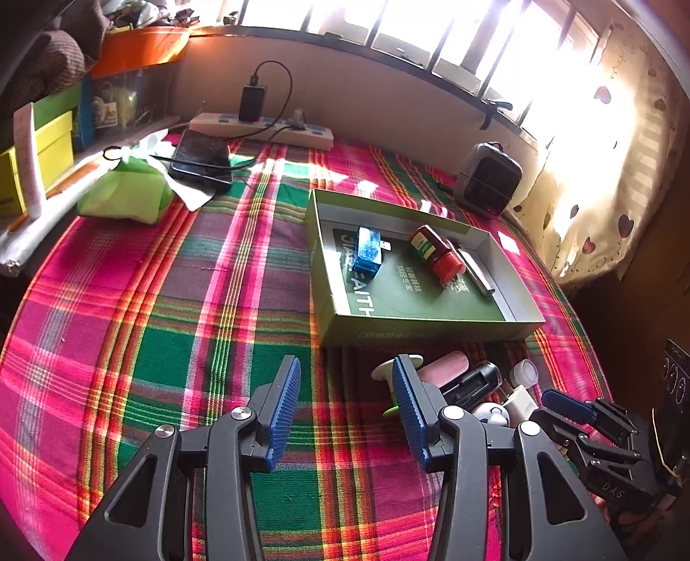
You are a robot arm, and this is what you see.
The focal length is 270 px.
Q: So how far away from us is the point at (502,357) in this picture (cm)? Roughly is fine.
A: Approximately 22 centimetres
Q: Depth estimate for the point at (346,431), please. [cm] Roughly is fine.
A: Approximately 14 centimetres
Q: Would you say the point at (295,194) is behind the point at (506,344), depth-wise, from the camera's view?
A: Yep
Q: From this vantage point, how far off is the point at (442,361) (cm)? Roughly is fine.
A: Approximately 17 centimetres
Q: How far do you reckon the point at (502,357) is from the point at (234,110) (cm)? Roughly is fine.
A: Approximately 63 centimetres
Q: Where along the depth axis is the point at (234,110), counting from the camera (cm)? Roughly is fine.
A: Approximately 43 centimetres
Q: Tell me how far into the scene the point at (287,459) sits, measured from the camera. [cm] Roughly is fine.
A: Approximately 12 centimetres
